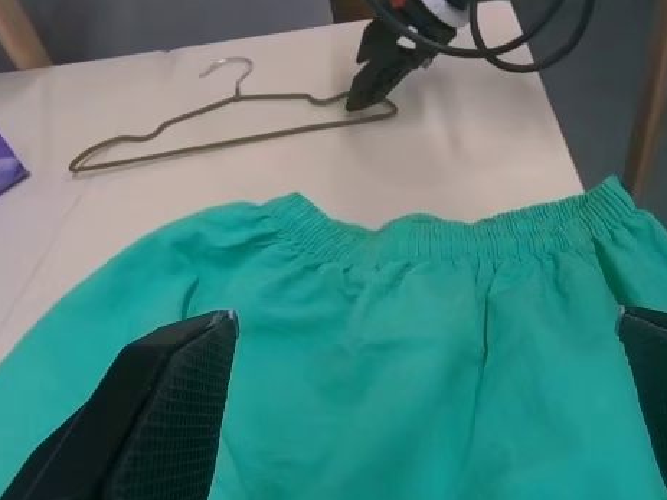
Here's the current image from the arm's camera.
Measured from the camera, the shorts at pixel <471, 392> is 25.1 cm away.
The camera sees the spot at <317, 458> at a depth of 24.8 cm.
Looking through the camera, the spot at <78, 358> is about 32.2 cm away.
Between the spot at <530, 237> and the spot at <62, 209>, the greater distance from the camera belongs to the spot at <62, 209>.
